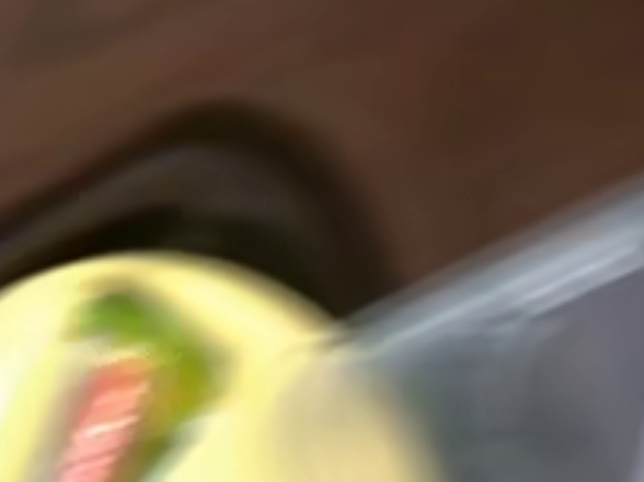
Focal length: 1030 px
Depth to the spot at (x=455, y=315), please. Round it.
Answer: 11 inches.
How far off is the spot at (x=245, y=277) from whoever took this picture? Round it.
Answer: 12 inches.
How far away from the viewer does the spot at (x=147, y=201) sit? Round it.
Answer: 13 inches.
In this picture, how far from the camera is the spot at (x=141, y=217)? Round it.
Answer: 13 inches.
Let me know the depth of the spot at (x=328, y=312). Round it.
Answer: 12 inches.
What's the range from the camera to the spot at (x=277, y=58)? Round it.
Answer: 12 inches.
